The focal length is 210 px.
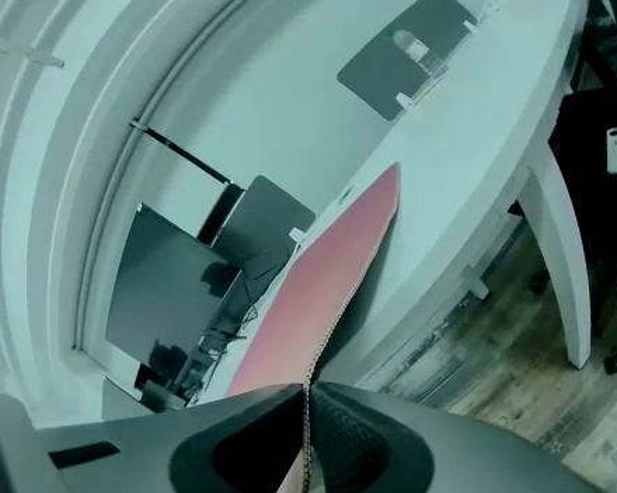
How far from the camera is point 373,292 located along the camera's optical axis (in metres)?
0.17

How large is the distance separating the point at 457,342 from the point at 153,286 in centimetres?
117.8

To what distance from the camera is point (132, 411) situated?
0.74m

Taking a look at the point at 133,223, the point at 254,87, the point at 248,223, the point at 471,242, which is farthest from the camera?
the point at 254,87

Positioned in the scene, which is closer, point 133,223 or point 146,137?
point 133,223

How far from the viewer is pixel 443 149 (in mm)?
221

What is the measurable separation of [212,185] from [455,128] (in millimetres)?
970

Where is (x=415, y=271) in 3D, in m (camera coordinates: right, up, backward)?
(0.078, -0.016, -0.144)

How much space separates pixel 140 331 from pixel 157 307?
157mm

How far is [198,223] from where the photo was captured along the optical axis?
0.98 m

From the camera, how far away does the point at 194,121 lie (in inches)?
34.67

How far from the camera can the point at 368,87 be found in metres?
0.62

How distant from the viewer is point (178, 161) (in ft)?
3.02

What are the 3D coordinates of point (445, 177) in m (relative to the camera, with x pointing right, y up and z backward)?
(0.129, 0.069, -0.181)

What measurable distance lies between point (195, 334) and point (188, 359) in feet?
0.44

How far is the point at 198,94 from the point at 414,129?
98.8cm

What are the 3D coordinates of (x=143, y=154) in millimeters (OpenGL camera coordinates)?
(-830, 494, -901)

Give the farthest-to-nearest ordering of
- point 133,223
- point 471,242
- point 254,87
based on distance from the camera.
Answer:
point 254,87
point 133,223
point 471,242

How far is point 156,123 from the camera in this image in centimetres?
87.1

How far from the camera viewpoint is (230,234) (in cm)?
69.4

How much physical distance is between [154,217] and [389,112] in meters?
0.79

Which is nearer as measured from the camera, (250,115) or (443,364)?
(443,364)

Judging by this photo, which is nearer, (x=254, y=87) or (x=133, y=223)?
(x=133, y=223)
